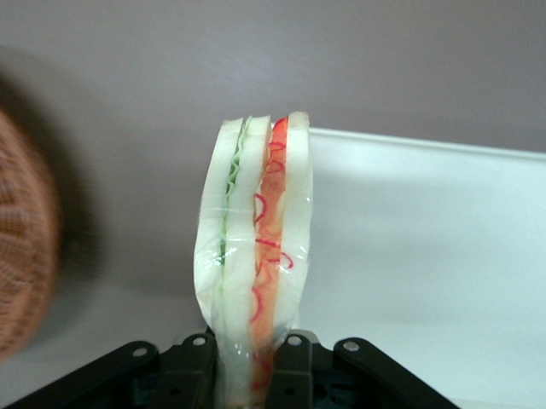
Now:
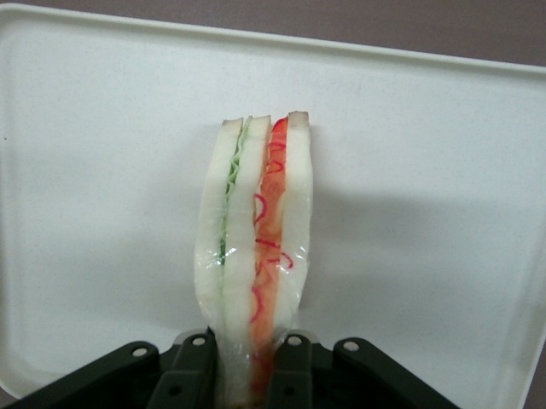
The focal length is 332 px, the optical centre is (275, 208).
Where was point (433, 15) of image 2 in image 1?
out of view
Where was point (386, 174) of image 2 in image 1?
[517, 234]
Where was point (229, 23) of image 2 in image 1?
[413, 130]
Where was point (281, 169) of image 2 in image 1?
moved
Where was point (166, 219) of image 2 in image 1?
[351, 266]
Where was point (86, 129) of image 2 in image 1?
hidden
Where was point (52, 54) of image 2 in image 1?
hidden
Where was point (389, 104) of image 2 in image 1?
[524, 186]
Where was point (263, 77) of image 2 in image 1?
[434, 167]
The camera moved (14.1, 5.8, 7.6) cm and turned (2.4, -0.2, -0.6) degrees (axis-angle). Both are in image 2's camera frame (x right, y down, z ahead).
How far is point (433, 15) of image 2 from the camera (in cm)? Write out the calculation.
Match in image 1: out of view, so can't triangulate
Depth ≈ 18.9 cm
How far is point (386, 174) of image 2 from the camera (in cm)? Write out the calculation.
Match in image 1: (517, 234)
Lens distortion: small
Without the rotation = (517, 234) rotated by (-2.4, 0.2, 0.6) degrees = (519, 251)
Disparity in x = 519 − 386 = 133 px
Pixels from centre = 519 − 275 = 244 px
Depth = (focal length × move right − pixels from centre × move ahead) / disparity = (332 × 14.1 − 244 × 7.6) / 133 = (4681.2 − 1854.4) / 133 = 2826.8 / 133 = 21.3 cm
